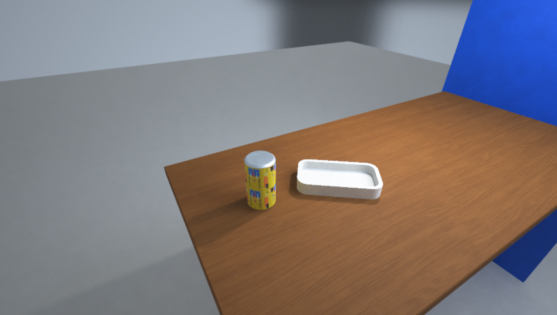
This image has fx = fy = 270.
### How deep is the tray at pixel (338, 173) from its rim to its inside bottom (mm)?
roughly 23 millimeters

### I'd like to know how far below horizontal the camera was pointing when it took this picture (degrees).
roughly 33 degrees

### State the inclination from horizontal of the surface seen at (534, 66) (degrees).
roughly 90 degrees

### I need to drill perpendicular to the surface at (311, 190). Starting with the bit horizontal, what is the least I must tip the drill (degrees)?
roughly 0 degrees

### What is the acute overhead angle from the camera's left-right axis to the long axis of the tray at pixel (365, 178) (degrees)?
roughly 6 degrees

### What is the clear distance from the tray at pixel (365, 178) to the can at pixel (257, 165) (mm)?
roughly 64 millimeters

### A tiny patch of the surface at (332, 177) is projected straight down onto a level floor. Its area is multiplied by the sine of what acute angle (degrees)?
roughly 90 degrees

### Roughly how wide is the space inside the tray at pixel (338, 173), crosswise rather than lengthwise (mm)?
roughly 90 millimeters

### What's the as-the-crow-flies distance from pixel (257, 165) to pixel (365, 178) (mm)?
roughly 308 millimeters

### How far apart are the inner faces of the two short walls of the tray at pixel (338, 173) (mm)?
roughly 186 millimeters

